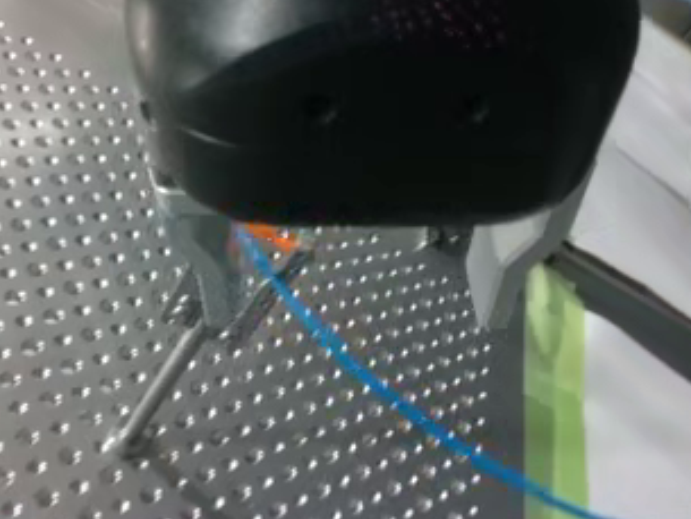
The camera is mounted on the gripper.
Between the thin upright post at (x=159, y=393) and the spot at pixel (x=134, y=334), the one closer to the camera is the thin upright post at (x=159, y=393).
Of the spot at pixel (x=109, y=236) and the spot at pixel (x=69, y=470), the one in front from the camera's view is the spot at pixel (x=69, y=470).
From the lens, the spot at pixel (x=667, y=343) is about twenty-four inches away.
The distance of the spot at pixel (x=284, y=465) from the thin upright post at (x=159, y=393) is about four inches.
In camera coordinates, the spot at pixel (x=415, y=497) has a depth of fifteen inches.
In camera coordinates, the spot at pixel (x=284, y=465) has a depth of fourteen inches.
